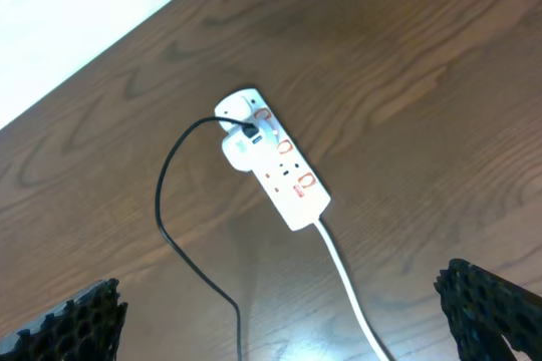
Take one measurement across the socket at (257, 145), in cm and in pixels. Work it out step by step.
Real size: about 20.6 cm
Edge pixels: (224, 98), (311, 222)
Size in the image = sqrt((311 - 224)^2 + (222 - 98)^2) = 151 px
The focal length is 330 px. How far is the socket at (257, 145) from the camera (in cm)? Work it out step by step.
Depth = focal length * real size / size in the image = 330 * 20.6 / 151 = 45.0 cm
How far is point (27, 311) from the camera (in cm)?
51.1
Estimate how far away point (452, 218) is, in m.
0.407
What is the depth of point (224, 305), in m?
0.451
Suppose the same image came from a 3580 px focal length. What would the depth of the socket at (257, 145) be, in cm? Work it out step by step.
Depth = focal length * real size / size in the image = 3580 * 20.6 / 151 = 488.4 cm
